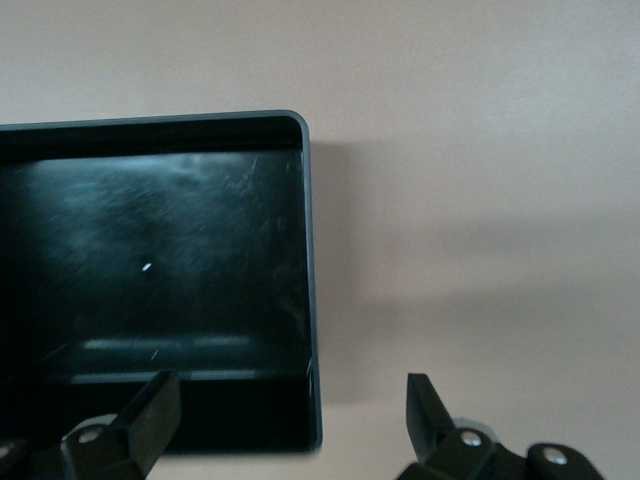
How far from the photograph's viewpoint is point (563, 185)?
339 millimetres

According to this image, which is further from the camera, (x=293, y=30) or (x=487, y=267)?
(x=487, y=267)

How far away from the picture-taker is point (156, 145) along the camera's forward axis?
0.333 metres

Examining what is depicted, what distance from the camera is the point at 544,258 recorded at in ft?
1.147

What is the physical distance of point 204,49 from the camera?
12.79 inches

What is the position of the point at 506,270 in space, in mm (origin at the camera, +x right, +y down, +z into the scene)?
(168, 26, 352)

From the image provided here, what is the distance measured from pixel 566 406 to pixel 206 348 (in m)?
0.353

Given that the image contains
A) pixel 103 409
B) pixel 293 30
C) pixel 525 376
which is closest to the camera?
pixel 293 30

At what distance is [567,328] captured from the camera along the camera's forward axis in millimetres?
360

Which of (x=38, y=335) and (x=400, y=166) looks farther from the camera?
(x=38, y=335)

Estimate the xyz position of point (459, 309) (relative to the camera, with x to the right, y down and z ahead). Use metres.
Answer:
(0.127, 0.063, 0.359)

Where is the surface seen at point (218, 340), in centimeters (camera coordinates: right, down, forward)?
(-9.9, 9.4, 36.7)

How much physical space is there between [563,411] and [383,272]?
227 mm

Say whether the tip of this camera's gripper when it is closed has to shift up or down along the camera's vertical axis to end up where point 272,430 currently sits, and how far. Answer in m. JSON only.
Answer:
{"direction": "down", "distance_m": 0.092}

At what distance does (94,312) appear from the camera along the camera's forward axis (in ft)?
1.198

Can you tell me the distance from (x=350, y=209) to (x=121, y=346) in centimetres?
25.5

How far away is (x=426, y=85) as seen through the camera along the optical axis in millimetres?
327

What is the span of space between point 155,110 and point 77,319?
0.211 m

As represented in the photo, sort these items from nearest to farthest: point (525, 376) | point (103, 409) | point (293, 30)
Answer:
point (293, 30), point (103, 409), point (525, 376)

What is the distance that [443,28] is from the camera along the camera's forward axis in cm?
31.9

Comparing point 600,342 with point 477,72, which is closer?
point 477,72

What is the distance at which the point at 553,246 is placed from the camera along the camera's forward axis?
1.141 feet

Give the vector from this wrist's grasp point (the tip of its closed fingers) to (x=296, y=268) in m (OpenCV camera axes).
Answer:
(-0.013, -0.035, 0.190)

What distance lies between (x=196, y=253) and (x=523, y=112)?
31.3 cm

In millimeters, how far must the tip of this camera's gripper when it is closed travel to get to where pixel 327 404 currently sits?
236

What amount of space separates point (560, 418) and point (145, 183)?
0.452m

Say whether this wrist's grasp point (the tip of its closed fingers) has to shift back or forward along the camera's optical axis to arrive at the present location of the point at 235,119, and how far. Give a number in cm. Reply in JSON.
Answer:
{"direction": "forward", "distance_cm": 9.3}
